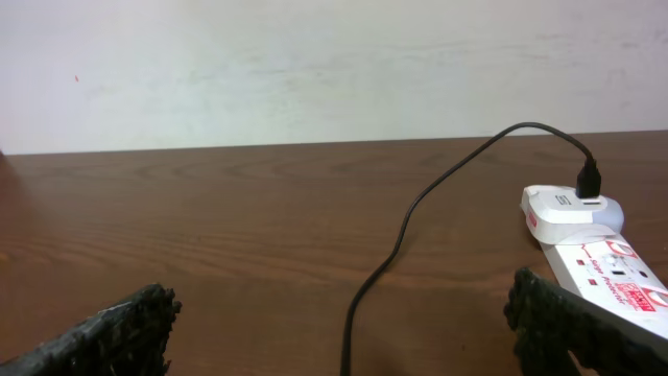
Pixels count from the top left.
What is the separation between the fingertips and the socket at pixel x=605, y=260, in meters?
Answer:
about 0.297 m
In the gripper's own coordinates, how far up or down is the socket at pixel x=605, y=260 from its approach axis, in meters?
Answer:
down: 0.102 m
